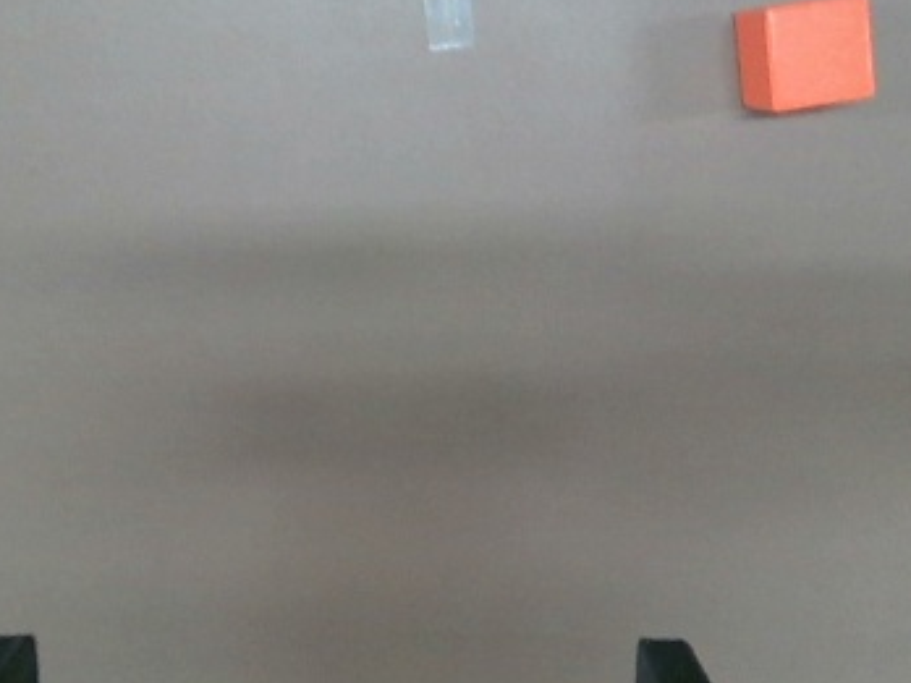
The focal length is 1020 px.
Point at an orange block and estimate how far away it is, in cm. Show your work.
Pixel: (804, 51)
Opposite edges: (798, 3), (814, 106)
Span in the image = sqrt((814 - 798)**2 + (106 - 3)**2) = 104 px
Real span ~ 5.0 cm
Depth = focal length * real span / span in the image = 1020 * 5.0 / 104 = 49.0 cm
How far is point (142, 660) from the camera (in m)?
0.600
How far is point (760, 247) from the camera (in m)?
0.545
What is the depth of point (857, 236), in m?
0.544
